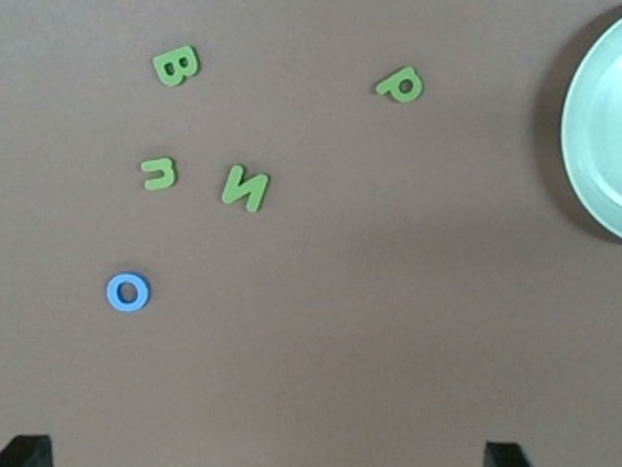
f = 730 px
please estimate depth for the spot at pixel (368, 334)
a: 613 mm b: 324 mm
a: 613 mm
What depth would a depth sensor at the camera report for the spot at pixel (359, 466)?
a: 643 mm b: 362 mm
a: 643 mm
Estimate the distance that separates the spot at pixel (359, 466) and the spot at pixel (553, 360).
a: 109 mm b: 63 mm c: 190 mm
c: 190 mm
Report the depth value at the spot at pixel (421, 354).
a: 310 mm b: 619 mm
b: 619 mm
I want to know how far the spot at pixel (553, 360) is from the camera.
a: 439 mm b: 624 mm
b: 624 mm
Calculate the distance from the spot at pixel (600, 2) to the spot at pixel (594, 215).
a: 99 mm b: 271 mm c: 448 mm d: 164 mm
d: 164 mm
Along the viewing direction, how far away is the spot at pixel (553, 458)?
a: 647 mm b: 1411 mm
a: 647 mm
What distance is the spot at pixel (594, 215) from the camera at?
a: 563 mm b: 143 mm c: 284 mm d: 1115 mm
a: 563 mm
